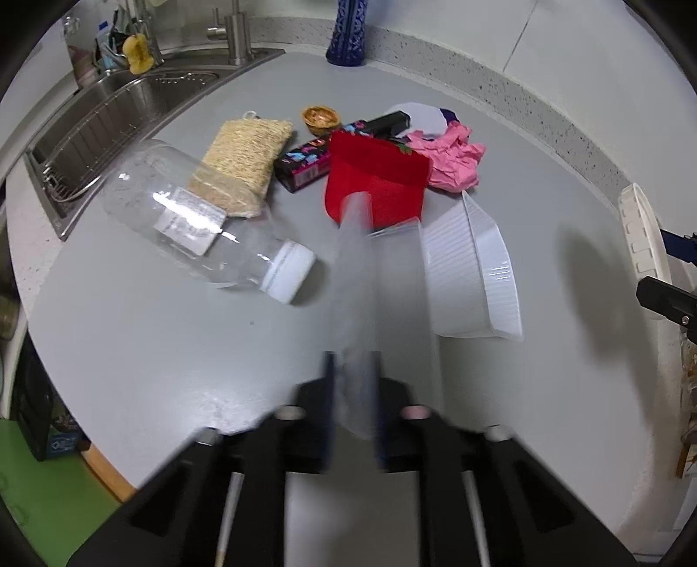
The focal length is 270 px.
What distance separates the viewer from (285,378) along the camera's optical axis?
13.6cm

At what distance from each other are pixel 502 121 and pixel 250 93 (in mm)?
325

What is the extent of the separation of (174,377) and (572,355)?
28.9cm

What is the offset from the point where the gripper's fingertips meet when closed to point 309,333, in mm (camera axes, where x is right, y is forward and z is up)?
(-22, 16, 13)

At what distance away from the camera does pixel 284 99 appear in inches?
8.72

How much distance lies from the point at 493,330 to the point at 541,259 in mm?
135

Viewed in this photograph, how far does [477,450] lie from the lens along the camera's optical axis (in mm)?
64

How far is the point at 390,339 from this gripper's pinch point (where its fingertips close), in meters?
0.031

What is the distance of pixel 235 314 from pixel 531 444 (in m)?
0.216

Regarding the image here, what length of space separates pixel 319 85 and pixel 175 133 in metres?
0.167

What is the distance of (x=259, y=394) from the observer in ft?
0.433

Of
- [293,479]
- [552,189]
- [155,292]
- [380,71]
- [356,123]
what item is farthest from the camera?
[380,71]

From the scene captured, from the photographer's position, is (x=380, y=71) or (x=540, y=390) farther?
(x=380, y=71)

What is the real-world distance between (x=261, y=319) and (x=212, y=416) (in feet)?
0.209

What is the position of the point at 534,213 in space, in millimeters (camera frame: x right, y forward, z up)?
(178, 207, 79)

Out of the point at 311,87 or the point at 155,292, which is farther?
the point at 311,87

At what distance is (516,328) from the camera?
5.31 inches

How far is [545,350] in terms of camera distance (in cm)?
16.1

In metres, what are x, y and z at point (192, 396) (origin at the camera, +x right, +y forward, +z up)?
(-0.090, 0.125, -0.057)

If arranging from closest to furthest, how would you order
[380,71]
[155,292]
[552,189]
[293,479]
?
[293,479]
[155,292]
[552,189]
[380,71]

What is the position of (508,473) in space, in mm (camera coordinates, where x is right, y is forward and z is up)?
(40, 48, -46)

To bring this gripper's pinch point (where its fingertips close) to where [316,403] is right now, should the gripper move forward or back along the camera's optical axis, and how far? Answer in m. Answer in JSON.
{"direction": "back", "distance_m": 0.046}

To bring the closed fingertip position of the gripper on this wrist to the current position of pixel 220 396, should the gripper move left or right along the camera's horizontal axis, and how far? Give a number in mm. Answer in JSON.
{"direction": "left", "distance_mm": 72}

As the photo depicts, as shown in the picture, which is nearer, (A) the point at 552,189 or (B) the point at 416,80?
(A) the point at 552,189

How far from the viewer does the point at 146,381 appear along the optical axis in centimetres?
12.2

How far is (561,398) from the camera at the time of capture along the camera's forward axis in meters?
0.149

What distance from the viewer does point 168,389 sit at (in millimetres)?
124
